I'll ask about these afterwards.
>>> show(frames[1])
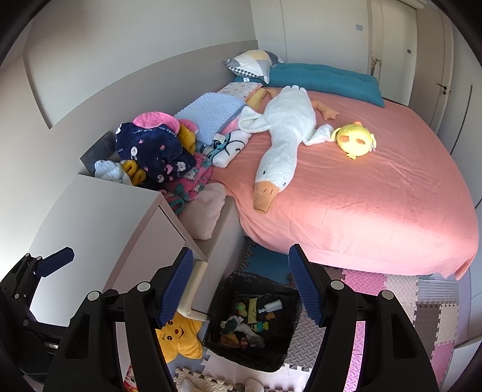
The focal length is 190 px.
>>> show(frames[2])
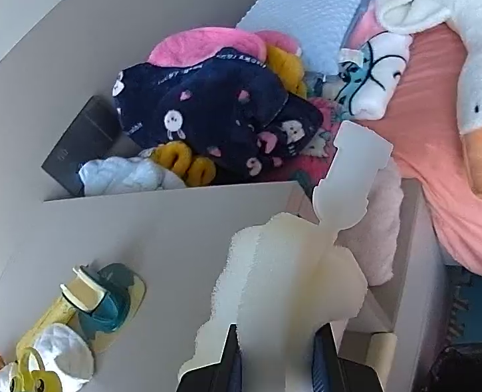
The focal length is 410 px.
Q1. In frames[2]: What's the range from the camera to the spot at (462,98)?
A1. Close to 22.7 in.

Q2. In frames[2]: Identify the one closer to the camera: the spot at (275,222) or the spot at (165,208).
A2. The spot at (275,222) sits closer.

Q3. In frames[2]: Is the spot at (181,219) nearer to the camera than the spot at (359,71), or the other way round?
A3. The closer one is the spot at (181,219).

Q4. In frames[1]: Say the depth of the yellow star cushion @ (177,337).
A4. That's 26.4 in.

